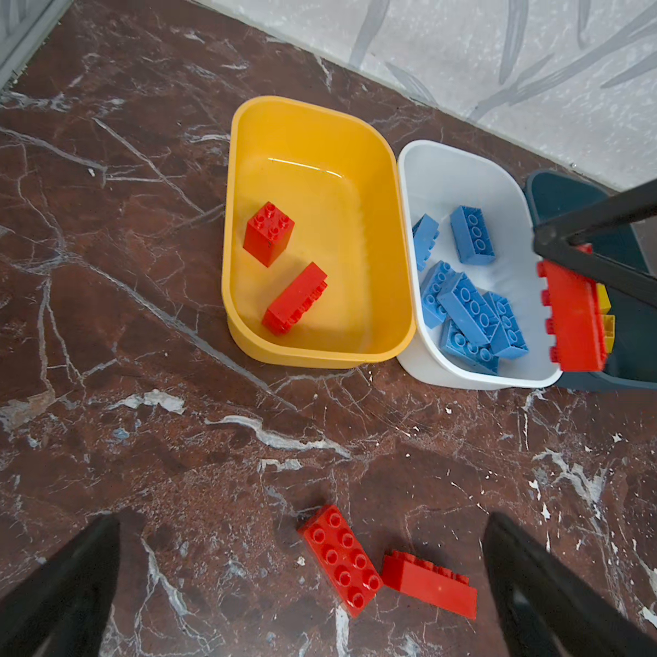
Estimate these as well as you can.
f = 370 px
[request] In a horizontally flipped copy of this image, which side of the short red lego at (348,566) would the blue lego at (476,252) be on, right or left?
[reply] Left.
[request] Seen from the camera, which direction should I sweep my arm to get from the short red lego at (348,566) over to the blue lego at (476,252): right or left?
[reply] Right.
